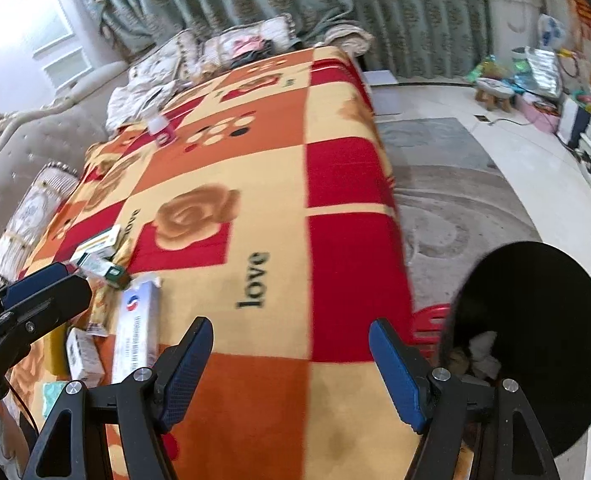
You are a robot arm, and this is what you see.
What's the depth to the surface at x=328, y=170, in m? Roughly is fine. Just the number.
0.28
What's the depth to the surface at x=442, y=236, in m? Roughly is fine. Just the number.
0.73
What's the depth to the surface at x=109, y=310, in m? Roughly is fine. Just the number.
0.25
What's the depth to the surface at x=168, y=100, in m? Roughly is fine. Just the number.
1.37
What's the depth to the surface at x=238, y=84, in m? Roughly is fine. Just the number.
0.68
